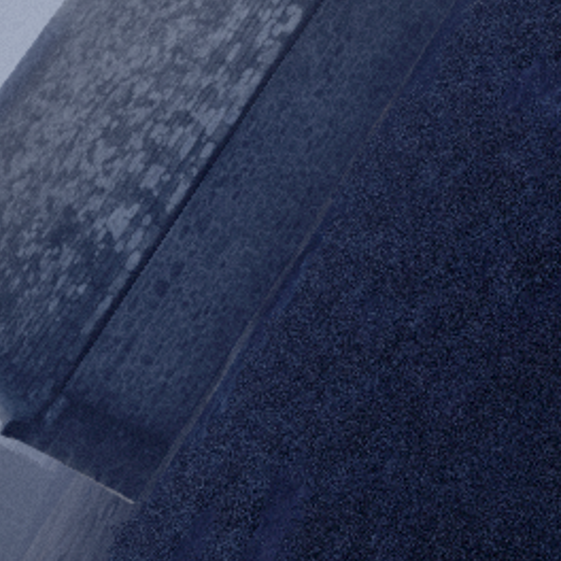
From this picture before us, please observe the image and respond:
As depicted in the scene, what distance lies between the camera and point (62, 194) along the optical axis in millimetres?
17845

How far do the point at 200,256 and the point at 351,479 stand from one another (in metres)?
10.6

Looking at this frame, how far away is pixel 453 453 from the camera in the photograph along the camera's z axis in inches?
197

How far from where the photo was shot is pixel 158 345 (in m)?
16.1

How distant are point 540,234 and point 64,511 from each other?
1004 inches

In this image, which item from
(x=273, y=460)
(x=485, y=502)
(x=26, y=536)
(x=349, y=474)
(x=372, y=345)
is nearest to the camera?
(x=485, y=502)

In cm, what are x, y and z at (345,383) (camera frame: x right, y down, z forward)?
(71, 108, 727)

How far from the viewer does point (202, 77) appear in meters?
16.9

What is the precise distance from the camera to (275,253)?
16376 millimetres

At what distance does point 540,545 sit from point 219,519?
563cm

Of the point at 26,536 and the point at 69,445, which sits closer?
the point at 69,445

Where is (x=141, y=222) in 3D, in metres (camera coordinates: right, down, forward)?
(-3.19, -1.41, 16.13)

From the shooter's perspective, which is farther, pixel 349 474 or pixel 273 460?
pixel 273 460

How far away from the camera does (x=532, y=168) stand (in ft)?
20.4

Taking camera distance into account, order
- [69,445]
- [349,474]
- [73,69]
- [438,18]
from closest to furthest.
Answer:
[349,474] < [69,445] < [438,18] < [73,69]

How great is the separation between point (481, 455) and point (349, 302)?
4979mm

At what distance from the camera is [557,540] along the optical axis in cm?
360

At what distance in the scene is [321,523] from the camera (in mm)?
5794

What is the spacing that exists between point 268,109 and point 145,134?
3275 mm

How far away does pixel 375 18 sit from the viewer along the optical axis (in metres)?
16.4

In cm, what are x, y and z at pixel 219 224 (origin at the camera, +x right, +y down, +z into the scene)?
(-137, -137, 1611)

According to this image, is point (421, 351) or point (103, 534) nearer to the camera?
point (421, 351)

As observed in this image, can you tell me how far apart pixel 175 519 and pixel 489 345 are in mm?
6650
